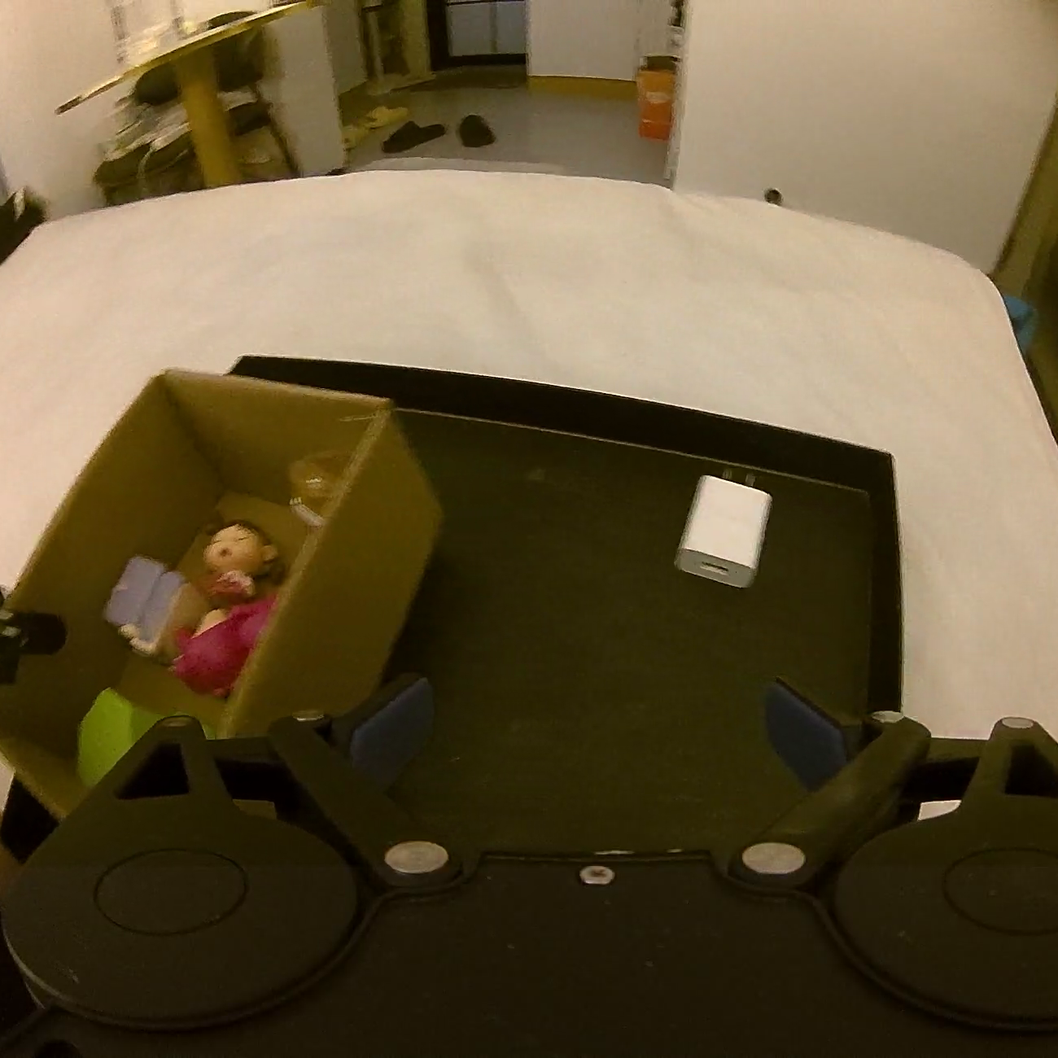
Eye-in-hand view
(1) What's the range from the camera to the black tray @ (600, 681)? No need to be exact.
Solution: about 10 inches
(2) For this image, determine the depth of the cardboard box @ (202, 446). No need to be exact.
Solution: about 11 inches
(3) Measure the white plug block @ (722, 541) to the black tray @ (600, 681), straight line. No need to be exact.
Solution: about 3 inches
(4) What's the camera depth reading for the white plug block? No need to be exact.
Solution: about 11 inches
